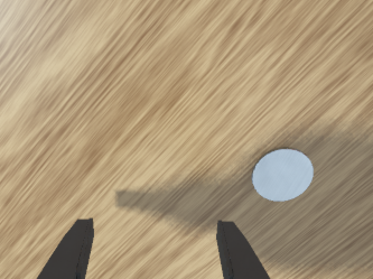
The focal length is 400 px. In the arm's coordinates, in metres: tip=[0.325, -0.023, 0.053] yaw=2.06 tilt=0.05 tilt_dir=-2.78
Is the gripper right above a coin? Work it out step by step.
Coin: pixel (282, 174)
Spot straight below the gripper: (155, 199)
Error right in the picture ≈ 0.050 m
Error up in the picture ≈ 0.014 m
Picture right, in the arm's axes = (cos(yaw), sin(yaw)) = (cos(2.06), sin(2.06)) = (-0.470, 0.883)
Picture up, in the arm's axes = (-sin(yaw), cos(yaw)) = (-0.883, -0.470)
Move = error right · picture right + error up · picture up = 0.050 · (-0.470, 0.883) + 0.014 · (-0.883, -0.470) = (-0.036, 0.038) m
Target = tip + move = (0.325, -0.023) + (-0.036, 0.038) = (0.289, 0.015) m
Distance to move = √((-0.036)² + 0.038²) = 0.052 m
Lined up (within 0.02 m)? 0.052 ≥ 0.02, so no
